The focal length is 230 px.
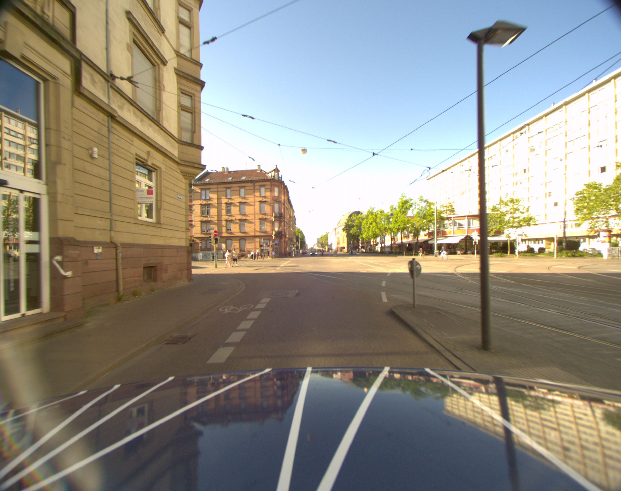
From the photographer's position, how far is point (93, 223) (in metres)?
6.02

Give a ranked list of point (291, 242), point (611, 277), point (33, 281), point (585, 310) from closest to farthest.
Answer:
point (33, 281) → point (585, 310) → point (611, 277) → point (291, 242)

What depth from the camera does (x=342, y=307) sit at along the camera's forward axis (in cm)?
807

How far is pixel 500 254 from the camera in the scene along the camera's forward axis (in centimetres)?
4674

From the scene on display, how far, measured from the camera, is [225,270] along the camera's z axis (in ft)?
64.1

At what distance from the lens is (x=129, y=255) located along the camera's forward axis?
7.28 meters

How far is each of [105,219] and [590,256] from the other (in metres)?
58.3

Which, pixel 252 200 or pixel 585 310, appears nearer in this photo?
pixel 585 310

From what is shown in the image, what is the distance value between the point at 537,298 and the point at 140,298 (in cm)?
1420

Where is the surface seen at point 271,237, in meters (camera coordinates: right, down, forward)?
(-8.31, -1.53, 48.84)

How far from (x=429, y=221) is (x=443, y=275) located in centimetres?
3477

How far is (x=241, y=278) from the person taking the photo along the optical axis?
45.4 ft

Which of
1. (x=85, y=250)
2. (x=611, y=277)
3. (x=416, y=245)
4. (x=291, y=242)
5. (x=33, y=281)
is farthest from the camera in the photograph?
(x=291, y=242)

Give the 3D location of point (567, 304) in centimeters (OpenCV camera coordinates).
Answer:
(858, 197, 762)

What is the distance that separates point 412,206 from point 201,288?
188ft

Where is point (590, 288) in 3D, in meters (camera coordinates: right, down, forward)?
(13.03, 1.99, 10.65)

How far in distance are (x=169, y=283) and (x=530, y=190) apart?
9137 cm

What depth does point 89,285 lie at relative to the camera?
5.80 meters

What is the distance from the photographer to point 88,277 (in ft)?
19.0

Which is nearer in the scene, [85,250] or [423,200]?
[85,250]

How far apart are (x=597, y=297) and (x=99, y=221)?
16914mm

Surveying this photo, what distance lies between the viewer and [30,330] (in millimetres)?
3911

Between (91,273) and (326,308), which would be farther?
(326,308)
